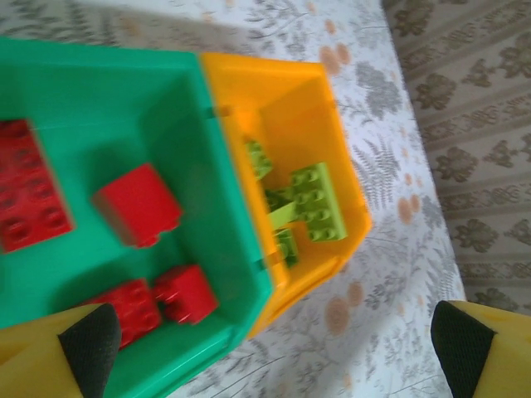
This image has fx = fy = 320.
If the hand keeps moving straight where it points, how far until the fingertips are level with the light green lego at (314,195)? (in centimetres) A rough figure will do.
approximately 16 centimetres
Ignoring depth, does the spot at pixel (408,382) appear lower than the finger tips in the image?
yes
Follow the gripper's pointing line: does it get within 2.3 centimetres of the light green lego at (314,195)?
no
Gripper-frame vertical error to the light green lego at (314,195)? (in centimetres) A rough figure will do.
down: 4 centimetres
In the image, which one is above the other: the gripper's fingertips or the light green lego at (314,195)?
the light green lego at (314,195)
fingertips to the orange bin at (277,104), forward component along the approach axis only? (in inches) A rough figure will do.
approximately 9 inches
